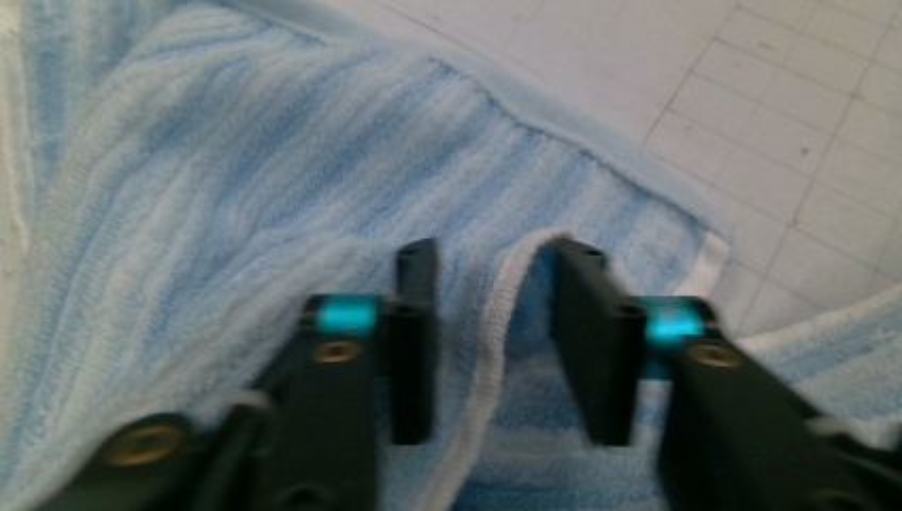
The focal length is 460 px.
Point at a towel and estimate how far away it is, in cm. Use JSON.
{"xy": [252, 143], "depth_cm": 12.4}
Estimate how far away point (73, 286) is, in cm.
10.9
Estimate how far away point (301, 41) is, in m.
0.160
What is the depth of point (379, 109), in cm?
13.0
